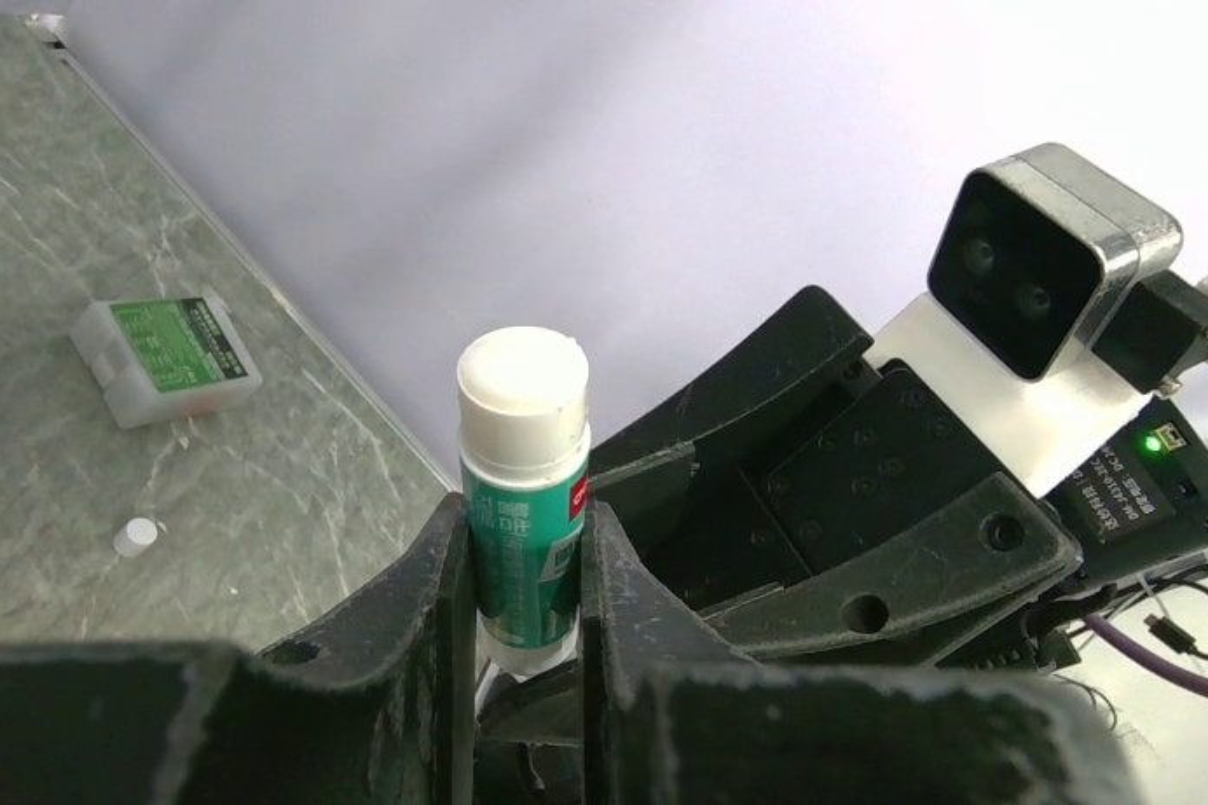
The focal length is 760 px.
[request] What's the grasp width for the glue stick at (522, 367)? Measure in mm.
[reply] roughly 17mm
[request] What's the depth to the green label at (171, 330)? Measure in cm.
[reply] roughly 56.2cm
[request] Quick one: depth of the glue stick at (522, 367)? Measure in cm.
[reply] roughly 9.8cm
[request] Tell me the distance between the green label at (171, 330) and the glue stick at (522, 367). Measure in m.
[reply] roughly 0.552m
